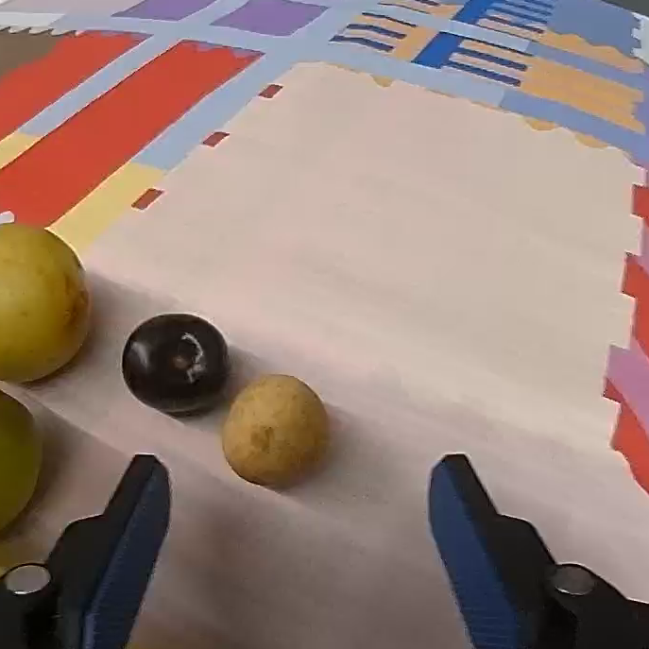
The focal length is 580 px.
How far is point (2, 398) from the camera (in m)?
0.13
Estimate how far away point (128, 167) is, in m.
0.24
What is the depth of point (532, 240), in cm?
21.0
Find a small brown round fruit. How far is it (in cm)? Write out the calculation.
Pixel: (277, 420)
Opposite edges: (274, 375), (274, 486)
Size in the image = 486 - 375 = 111 px
Actual size ≈ 2.7 cm
Distance = focal length × actual size / size in the image = 580 × 2.7 / 111 = 14.1 cm
